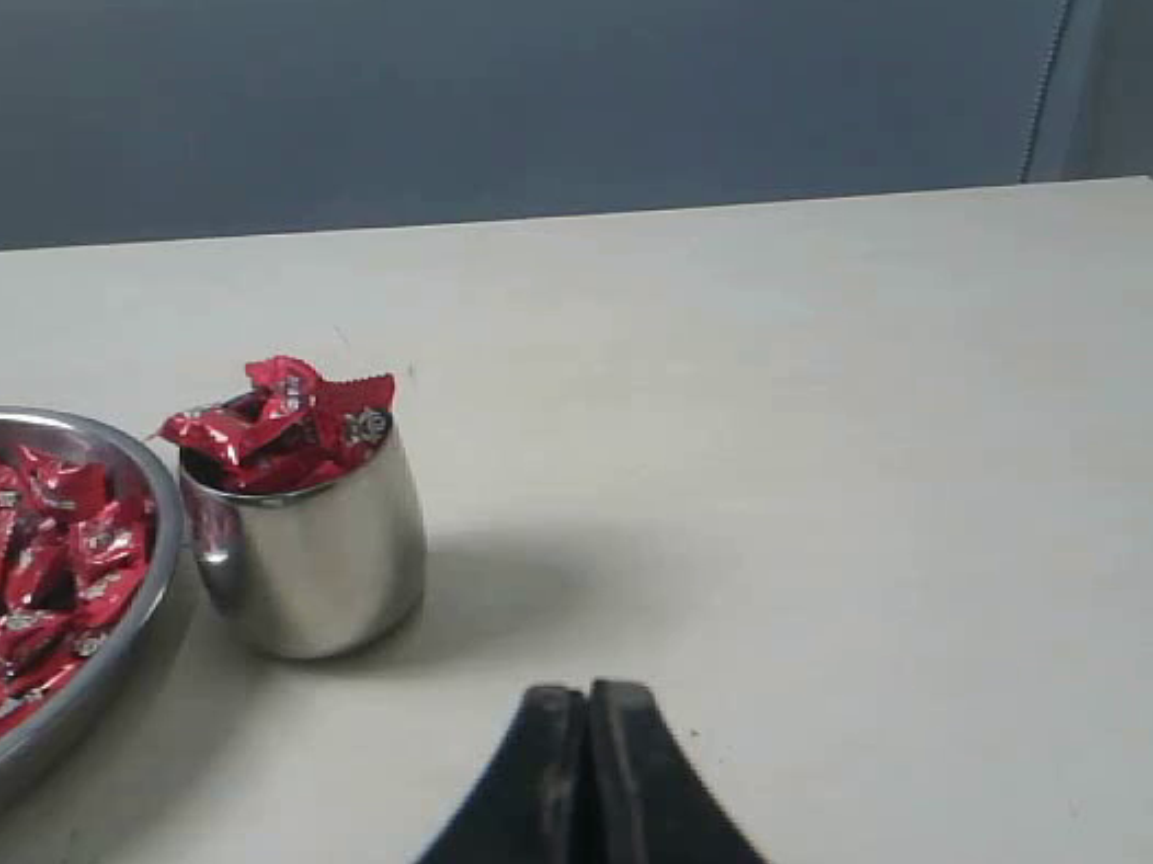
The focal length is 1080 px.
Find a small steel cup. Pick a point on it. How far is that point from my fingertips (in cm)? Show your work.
Where the fingertips would meet: pixel (588, 758), depth ≈ 12.0 cm
Small steel cup: pixel (312, 571), depth ≈ 33.6 cm
Forward = object depth - fingertip depth = 33.6 - 12.0 = 21.6 cm
Right of the fingertips ≈ -8.7 cm
Down from the fingertips ≈ -0.1 cm
Distance = sqrt(forward^2 + right^2 + down^2) = sqrt(21.6^2 + (-8.7)^2 + (-0.1)^2) = 23.3 cm
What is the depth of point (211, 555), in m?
0.34
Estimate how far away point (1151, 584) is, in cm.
38.4
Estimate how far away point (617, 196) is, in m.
0.96
